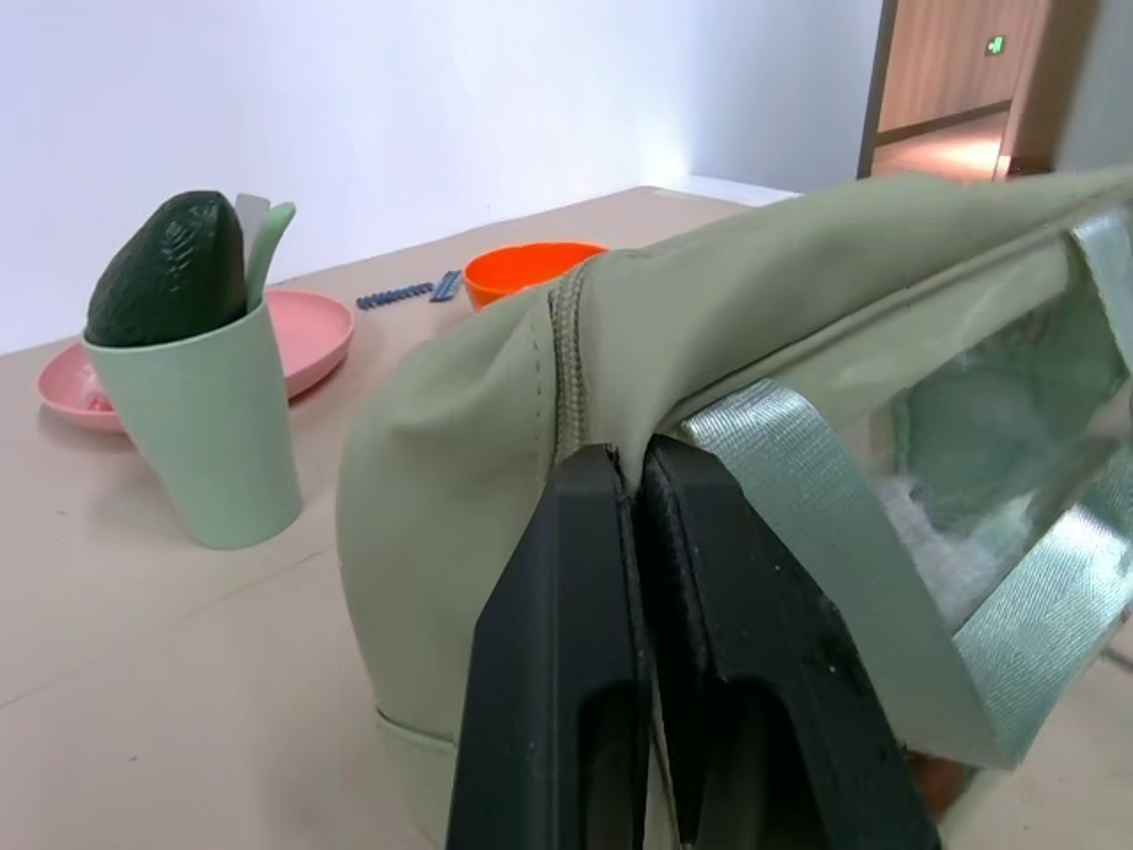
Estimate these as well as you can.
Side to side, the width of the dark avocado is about 5.5 cm.
